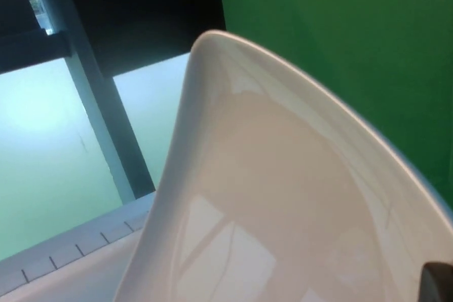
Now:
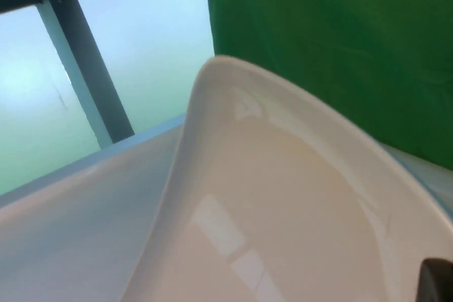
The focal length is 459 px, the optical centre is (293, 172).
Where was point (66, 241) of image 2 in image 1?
[107, 300]
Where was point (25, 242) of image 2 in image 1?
out of view
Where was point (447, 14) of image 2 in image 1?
[437, 132]
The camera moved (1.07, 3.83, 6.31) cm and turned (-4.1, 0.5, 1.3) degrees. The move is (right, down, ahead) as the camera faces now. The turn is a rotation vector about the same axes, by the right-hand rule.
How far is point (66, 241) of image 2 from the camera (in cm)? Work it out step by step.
Same point in image 1: (107, 300)
Lens distortion: small
Corrected for the turn = (107, 300) rotated by (4.1, -0.5, -1.3) degrees = (108, 270)
Shift in x = 108 - 66 = 42 px
Pixels from centre = 108 - 293 = -185 px
Depth = (focal length * move right - pixels from centre * move ahead) / shift = (459 * 1.07 - (-185) * 6.31) / 42 = (491.13 - (-1167.35)) / 42 = 1658.48 / 42 = 39.5 cm
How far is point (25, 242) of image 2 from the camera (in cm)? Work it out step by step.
Same point in image 1: out of view, so can't triangulate
Depth: about 37.4 cm
